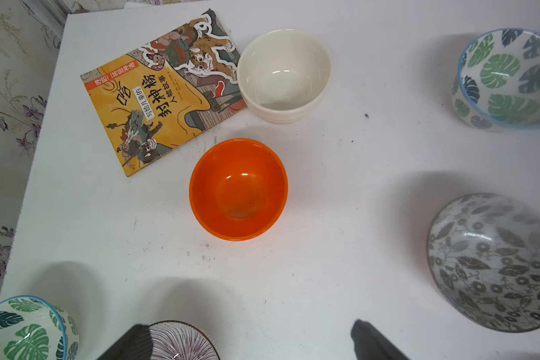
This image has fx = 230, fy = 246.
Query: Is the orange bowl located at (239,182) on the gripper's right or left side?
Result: left
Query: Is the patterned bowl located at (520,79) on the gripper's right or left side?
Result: right
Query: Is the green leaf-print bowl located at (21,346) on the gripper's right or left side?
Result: left
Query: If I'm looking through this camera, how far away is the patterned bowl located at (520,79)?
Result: around 285 mm
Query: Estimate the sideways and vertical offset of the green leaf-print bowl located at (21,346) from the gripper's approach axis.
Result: 285 mm left, 189 mm down
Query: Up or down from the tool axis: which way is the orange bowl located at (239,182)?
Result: down
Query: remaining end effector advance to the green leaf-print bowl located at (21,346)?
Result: around 117 mm
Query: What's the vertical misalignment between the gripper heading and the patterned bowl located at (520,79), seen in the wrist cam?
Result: 87 mm up
